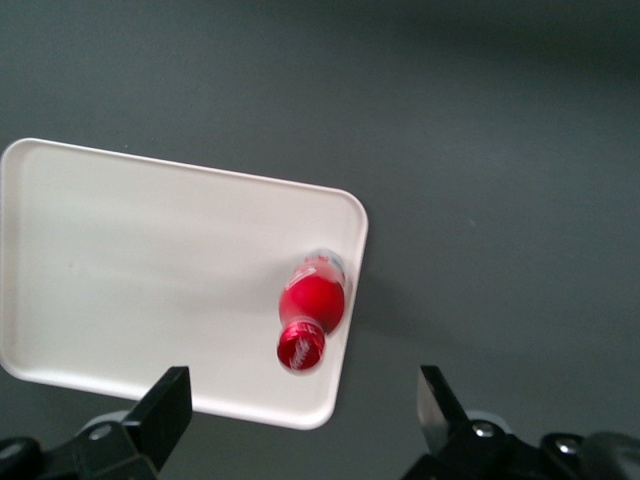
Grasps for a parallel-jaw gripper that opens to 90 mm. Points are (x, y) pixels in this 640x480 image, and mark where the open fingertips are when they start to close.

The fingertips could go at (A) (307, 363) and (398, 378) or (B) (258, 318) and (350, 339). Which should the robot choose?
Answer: B

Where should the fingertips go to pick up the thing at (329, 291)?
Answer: [[267, 314], [343, 326]]

